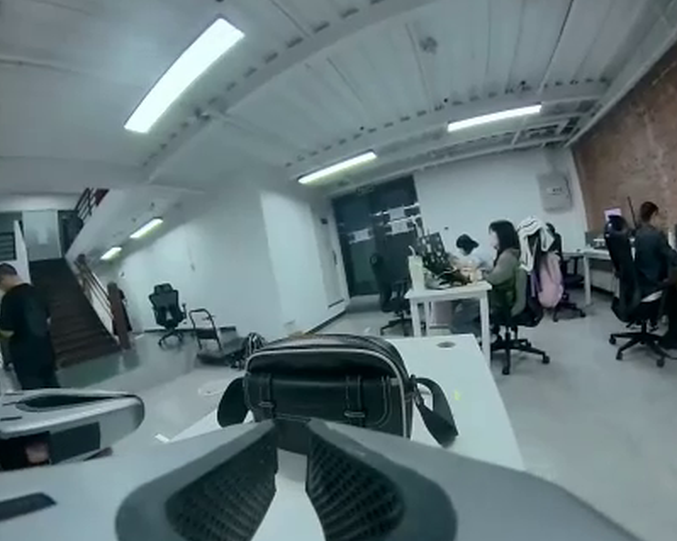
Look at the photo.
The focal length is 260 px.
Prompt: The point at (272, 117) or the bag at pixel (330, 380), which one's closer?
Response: the bag at pixel (330, 380)

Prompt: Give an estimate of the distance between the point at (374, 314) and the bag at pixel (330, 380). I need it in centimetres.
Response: 447.8 centimetres

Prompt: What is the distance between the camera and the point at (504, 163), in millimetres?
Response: 4096 millimetres

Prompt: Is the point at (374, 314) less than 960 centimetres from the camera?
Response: yes

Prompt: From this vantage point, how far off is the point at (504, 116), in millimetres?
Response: 2672 millimetres

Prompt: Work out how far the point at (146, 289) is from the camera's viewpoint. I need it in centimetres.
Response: 500.8 centimetres

